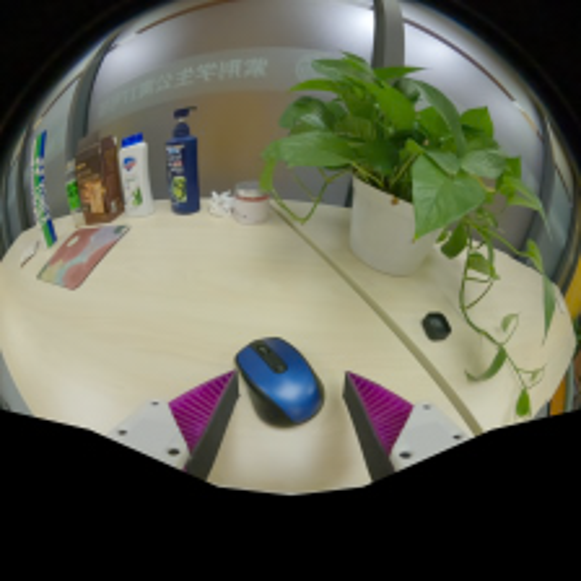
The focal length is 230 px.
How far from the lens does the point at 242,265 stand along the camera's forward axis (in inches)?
13.01

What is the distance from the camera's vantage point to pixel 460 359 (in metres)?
0.240

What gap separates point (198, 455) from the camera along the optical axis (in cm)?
6.8

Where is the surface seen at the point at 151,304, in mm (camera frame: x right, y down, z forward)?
(-182, 20, 256)

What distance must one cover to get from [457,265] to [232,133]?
65.2cm

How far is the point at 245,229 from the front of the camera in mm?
407

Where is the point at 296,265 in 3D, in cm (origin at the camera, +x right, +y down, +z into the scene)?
(0.9, -3.6, 34.3)

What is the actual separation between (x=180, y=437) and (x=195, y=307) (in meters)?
0.209

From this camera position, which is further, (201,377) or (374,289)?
(374,289)

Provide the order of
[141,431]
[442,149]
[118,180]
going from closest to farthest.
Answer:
[141,431] → [442,149] → [118,180]

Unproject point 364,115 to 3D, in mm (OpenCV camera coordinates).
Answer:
(104, -247, 236)

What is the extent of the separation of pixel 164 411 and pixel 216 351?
5.47 inches

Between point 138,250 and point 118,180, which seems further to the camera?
point 118,180

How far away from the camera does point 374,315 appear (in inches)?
11.28

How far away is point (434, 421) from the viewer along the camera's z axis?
7.6 centimetres

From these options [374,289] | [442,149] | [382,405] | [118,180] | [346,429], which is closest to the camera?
[382,405]

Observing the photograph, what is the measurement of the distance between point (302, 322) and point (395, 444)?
0.201 meters

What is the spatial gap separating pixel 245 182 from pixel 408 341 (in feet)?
1.294

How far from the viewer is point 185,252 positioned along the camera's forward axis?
340 mm

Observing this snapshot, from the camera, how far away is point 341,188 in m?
0.581

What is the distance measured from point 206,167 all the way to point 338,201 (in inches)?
15.35

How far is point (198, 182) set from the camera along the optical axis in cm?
41.2

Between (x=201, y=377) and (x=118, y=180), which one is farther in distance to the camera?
(x=118, y=180)
